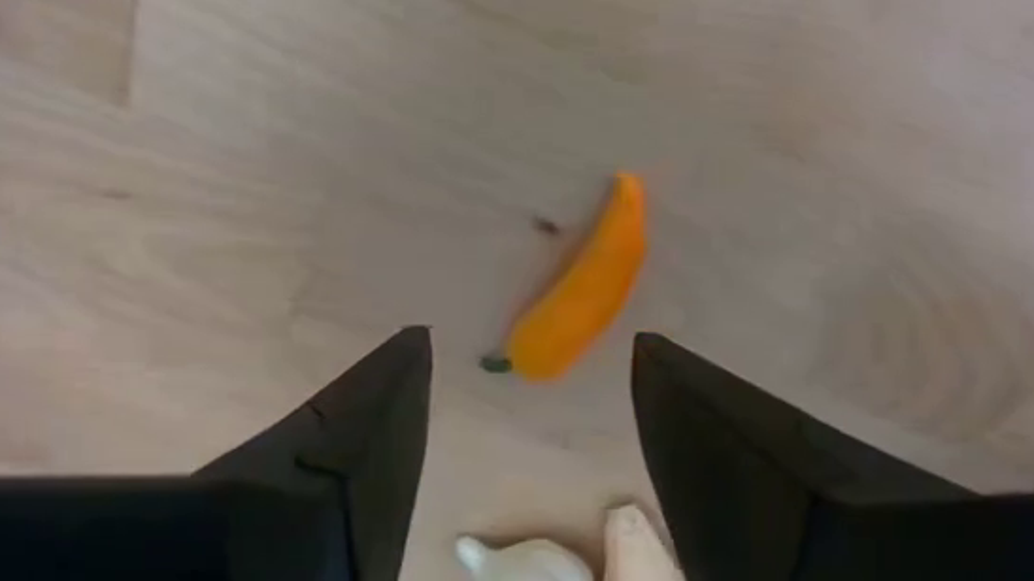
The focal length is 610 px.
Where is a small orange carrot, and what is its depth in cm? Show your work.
Position in the image: (582, 300)
Edge pixels: (522, 375), (646, 204)
Span in pixels = √((646 - 522)² + (375 - 204)²) = 211 px
Actual span ≈ 4.8 cm
Depth = focal length × actual span / span in pixels = 610 × 4.8 / 211 = 13.9 cm
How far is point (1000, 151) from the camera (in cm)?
11.2
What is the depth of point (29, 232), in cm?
14.9
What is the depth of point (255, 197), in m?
0.137
